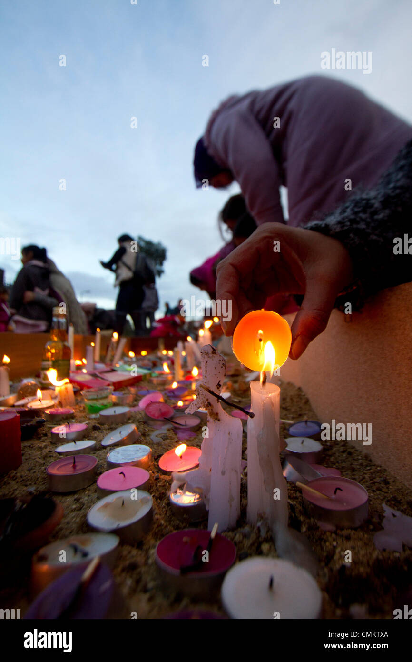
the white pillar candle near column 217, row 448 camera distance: 18.9 cm
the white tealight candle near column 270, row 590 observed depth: 14.3 cm
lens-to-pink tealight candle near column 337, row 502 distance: 20.2 cm
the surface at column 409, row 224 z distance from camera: 25.4 cm
